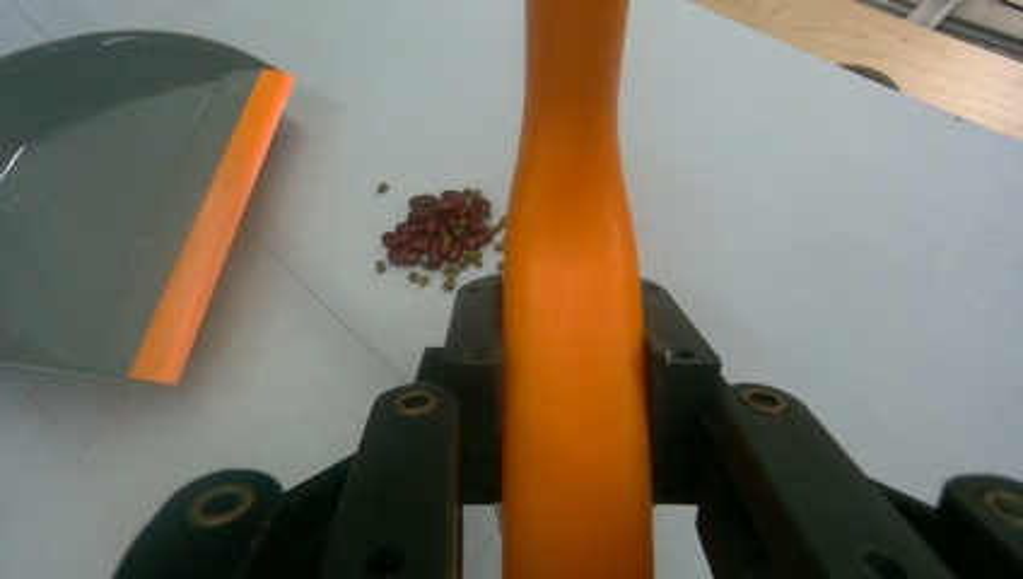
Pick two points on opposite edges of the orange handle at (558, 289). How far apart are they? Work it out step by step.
Actual span ~ 2.2 cm
Edge pixels: (504, 291), (637, 288)
Apparent span = sqrt((637 - 504)**2 + (291 - 288)**2) = 133 px
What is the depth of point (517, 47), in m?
0.326
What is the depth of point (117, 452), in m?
0.214
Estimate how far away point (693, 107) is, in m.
0.294
